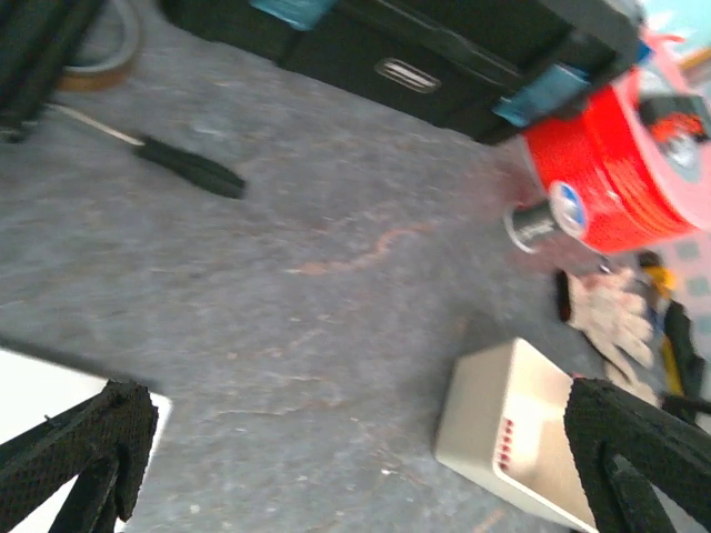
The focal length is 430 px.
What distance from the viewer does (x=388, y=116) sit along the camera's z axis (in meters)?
0.445

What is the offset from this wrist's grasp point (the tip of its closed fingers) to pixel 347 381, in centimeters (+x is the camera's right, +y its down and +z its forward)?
(-1.2, 5.1, 23.9)

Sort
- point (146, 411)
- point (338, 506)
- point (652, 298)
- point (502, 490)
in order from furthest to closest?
1. point (652, 298)
2. point (502, 490)
3. point (338, 506)
4. point (146, 411)

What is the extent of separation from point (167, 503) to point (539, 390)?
0.343m

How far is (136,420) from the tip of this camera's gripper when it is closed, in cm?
4.8

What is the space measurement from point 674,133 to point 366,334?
523mm

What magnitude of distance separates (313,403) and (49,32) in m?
0.286

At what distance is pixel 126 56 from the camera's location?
294mm

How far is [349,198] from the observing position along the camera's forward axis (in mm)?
387

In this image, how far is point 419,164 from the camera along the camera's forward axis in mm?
451

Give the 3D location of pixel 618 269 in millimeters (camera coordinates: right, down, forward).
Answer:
(380, -3, 637)

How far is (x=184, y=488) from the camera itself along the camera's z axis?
0.834ft

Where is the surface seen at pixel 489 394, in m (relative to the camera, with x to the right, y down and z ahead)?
(0.103, 0.099, 0.348)

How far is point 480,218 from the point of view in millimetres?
484

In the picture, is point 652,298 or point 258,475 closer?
point 258,475

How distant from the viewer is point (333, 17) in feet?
1.065

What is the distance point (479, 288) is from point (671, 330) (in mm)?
415

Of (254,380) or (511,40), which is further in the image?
(511,40)

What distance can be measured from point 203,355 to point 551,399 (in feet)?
1.122

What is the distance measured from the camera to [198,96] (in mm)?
331

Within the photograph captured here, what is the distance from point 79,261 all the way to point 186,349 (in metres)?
0.082

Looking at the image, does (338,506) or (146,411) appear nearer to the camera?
(146,411)

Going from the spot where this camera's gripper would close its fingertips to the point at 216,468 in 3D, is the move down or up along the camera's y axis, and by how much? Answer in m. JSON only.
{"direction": "down", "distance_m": 0.088}

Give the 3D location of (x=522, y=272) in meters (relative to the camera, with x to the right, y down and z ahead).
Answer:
(0.186, 0.002, 0.500)

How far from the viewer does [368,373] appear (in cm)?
34.7

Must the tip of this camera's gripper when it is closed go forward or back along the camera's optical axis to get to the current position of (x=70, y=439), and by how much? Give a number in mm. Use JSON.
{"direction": "back", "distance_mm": 24}

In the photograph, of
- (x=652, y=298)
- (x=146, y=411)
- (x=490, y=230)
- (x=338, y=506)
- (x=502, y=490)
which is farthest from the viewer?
(x=652, y=298)
